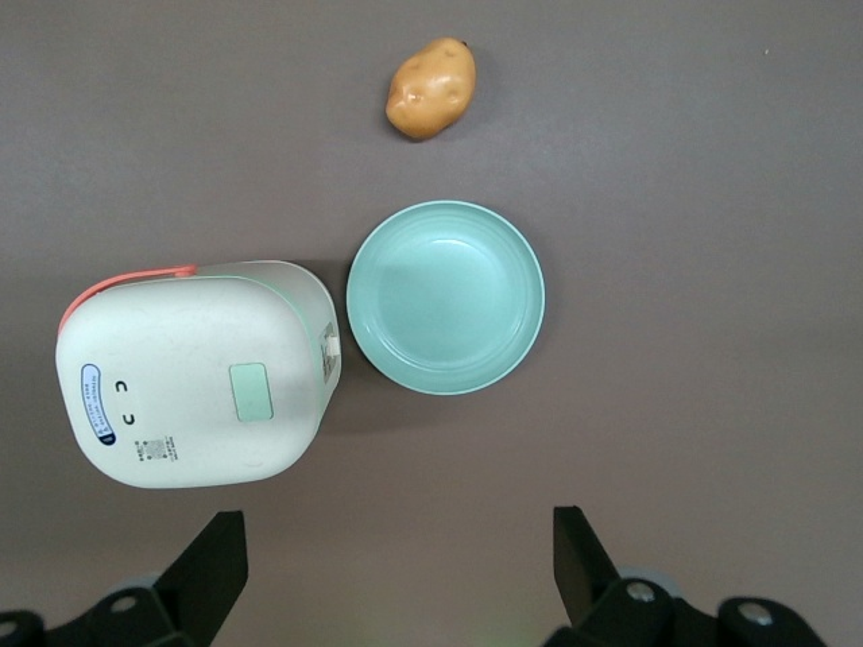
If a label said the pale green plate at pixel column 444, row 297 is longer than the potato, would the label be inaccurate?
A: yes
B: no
B
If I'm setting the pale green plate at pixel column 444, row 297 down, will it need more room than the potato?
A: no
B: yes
B
